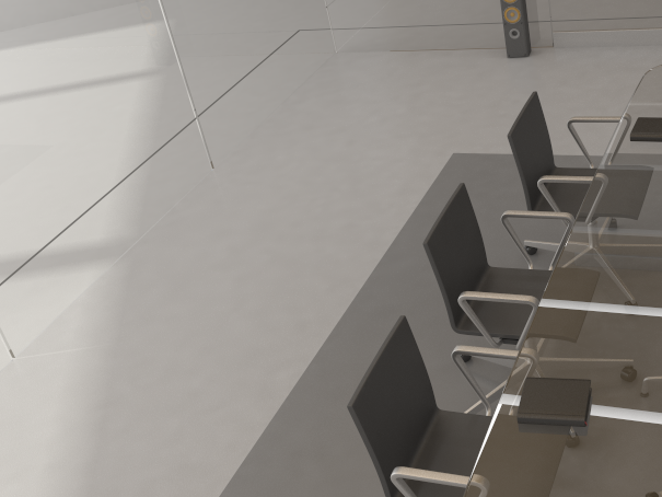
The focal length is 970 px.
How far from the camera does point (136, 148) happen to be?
18.0 ft

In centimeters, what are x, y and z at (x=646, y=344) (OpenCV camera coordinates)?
(91, 28, 275)

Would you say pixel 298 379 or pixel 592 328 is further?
pixel 298 379

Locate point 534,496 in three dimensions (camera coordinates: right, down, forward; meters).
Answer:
(0.50, 0.61, 2.37)

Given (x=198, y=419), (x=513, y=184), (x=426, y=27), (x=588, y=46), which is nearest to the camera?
(x=198, y=419)

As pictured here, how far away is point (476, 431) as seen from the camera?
303cm

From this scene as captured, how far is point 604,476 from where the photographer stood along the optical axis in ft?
7.77

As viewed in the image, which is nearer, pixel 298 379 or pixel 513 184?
pixel 298 379

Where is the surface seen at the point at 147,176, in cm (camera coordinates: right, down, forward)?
(-103, -41, 557)

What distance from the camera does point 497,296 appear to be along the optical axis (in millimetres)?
3239

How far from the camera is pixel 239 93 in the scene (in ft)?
20.8

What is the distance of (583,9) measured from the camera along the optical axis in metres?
6.43

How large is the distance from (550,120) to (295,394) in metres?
2.60

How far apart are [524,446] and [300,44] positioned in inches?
195

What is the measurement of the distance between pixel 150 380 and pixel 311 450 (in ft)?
3.20

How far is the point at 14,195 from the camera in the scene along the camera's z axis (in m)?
4.72

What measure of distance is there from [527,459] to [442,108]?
3.99m

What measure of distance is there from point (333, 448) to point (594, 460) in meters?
1.49

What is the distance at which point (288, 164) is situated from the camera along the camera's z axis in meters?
5.97

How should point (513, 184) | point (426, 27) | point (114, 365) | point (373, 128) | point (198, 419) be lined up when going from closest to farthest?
point (198, 419), point (114, 365), point (513, 184), point (373, 128), point (426, 27)

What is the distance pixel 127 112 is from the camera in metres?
5.39

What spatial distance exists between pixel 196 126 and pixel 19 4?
1495 mm

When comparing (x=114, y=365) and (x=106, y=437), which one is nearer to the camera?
(x=106, y=437)
